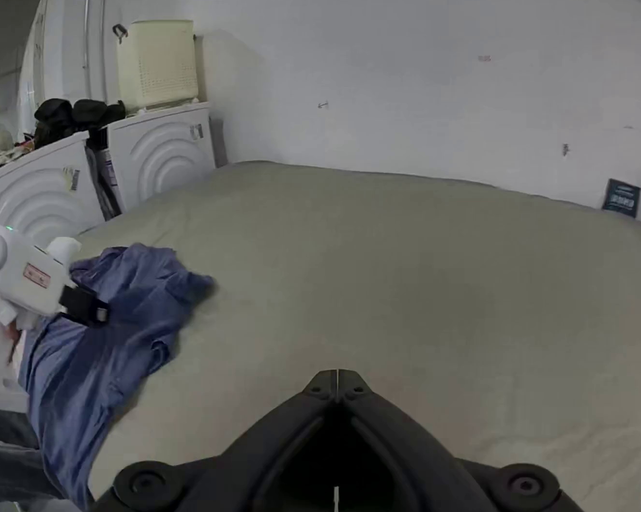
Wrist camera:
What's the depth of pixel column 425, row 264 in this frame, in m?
0.442
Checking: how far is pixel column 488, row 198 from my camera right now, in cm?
72.9
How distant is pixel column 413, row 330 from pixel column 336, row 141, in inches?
38.5
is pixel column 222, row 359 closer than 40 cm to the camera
yes
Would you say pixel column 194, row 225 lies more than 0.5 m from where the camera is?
yes
